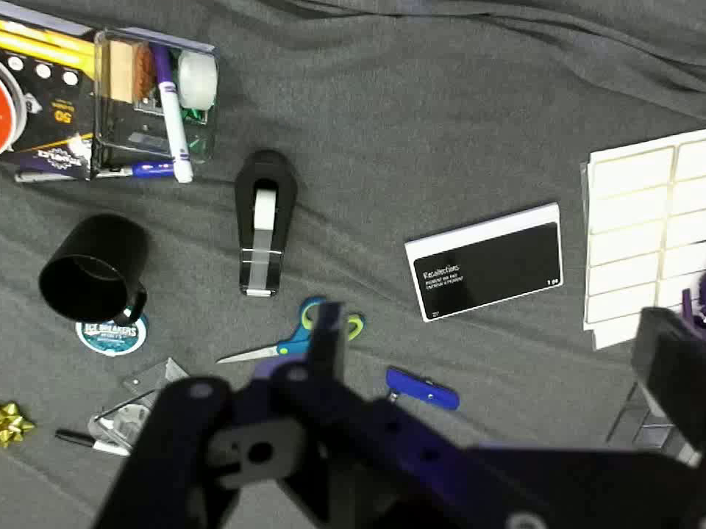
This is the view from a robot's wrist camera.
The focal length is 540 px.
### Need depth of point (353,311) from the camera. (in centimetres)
71.7 cm, roughly.

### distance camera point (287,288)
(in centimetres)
It's 69.0 cm away.

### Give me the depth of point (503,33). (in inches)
Depth: 21.4 in.

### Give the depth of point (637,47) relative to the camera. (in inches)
About 21.8 in from the camera.

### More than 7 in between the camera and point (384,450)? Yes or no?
no

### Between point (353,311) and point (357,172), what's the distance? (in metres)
Roughly 0.194 m in a straight line.

